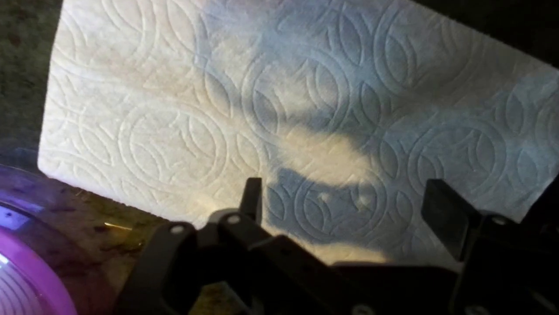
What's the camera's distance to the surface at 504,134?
I'd say 0.187 meters.
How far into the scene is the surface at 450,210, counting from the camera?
It's about 0.136 meters away.
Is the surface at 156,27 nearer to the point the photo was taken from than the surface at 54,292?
Yes
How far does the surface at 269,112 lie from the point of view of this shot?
0.181 meters from the camera.
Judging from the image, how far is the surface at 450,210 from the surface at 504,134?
roughly 0.085 meters
